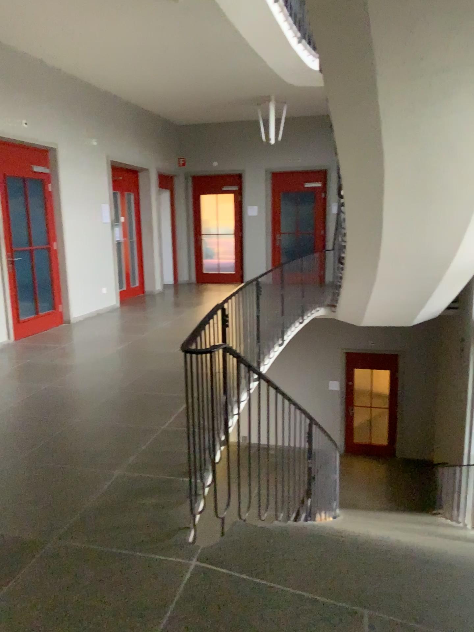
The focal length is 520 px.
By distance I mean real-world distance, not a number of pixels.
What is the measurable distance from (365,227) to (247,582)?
3444mm

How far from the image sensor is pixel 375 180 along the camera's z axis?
4.33 meters

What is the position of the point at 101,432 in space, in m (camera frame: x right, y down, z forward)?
(-0.92, 0.84, 3.57)

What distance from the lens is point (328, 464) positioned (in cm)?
470

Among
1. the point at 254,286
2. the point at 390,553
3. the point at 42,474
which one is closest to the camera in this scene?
the point at 390,553

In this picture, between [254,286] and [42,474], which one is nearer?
[42,474]

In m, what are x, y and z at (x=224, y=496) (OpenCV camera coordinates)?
(-0.06, 1.02, 2.83)

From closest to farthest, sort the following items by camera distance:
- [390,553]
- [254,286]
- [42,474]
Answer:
[390,553], [42,474], [254,286]

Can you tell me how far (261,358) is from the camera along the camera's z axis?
16.0ft

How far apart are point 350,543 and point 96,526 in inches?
47.0

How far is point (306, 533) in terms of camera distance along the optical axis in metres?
2.42

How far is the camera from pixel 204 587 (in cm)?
206

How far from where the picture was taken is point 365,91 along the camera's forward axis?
3.52 metres

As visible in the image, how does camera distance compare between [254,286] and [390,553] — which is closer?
[390,553]

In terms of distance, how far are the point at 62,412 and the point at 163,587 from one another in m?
2.14

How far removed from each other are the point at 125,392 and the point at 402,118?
2991 millimetres

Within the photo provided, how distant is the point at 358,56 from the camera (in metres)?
3.27

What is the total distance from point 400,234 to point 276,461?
2640 millimetres

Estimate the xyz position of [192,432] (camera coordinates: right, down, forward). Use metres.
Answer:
(-0.20, 0.58, 2.45)

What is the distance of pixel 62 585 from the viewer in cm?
210

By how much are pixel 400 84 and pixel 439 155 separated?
0.83 metres

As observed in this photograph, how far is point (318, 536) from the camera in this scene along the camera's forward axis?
7.86ft
